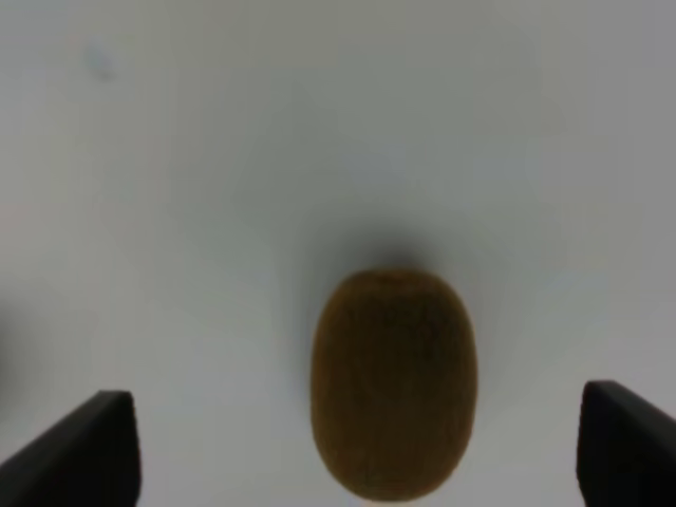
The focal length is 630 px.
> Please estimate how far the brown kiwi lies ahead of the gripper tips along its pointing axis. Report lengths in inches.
Approx. 2.9 inches
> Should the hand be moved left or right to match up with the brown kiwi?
Right
